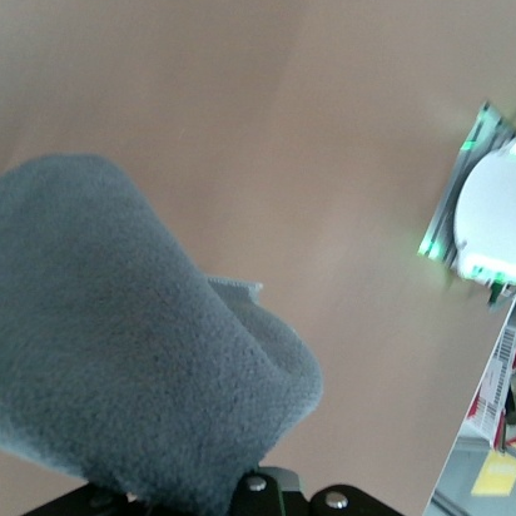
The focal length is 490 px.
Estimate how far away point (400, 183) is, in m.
0.535
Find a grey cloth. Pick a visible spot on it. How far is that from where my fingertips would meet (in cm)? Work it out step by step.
Where the fingertips would meet: at (232, 445), depth ~ 16.4 cm
Grey cloth: at (54, 322), depth ~ 12.3 cm
Ahead = object depth - fingertip depth = 12.3 - 16.4 = -4.1 cm
Right of the fingertips ~ -4.3 cm
Down from the fingertips ~ -4.7 cm
Straight-line distance = sqrt(ahead**2 + right**2 + down**2) = sqrt((-4.1)**2 + (-4.3)**2 + (-4.7)**2) = 7.6 cm
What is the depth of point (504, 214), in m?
0.546
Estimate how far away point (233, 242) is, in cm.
43.3
